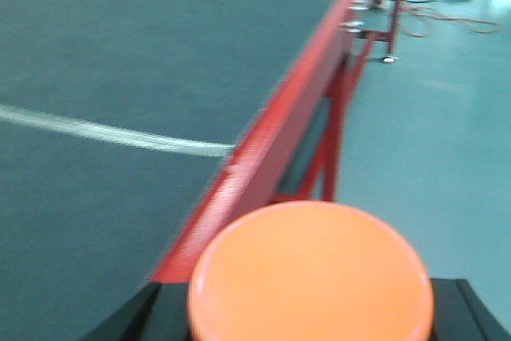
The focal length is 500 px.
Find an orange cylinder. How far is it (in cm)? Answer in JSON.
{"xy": [312, 301], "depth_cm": 9.4}
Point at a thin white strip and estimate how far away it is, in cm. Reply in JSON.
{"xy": [169, 146], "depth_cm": 64.1}
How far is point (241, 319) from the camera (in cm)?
9.2
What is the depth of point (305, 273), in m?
0.10
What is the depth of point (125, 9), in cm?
100.9
